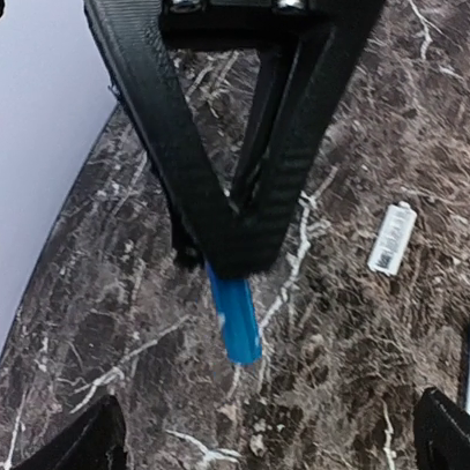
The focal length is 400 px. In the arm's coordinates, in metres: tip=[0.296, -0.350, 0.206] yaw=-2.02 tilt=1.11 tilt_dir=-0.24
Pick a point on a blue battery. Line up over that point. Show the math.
Blue battery: pixel (233, 300)
Where the gripper would land: (374, 440)
Gap right in the image ≈ -0.005 m
Gap up in the image ≈ 0.029 m
Image right, in the arm's axes = (cos(yaw), sin(yaw)) = (cos(-2.02), sin(-2.02)) = (-0.434, -0.901)
Image up, in the arm's axes = (-sin(yaw), cos(yaw)) = (0.901, -0.434)
Move = gap right * image right + gap up * image up = -0.005 * (-0.434, -0.901) + 0.029 * (0.901, -0.434) = (0.028, -0.008) m
Target = tip + move = (0.296, -0.350) + (0.028, -0.008) = (0.324, -0.358) m
Distance to move = sqrt(0.028^2 + (-0.008)^2) = 0.029 m
Lined up before moving (within 0.02 m)? 0.029 >= 0.02, so no
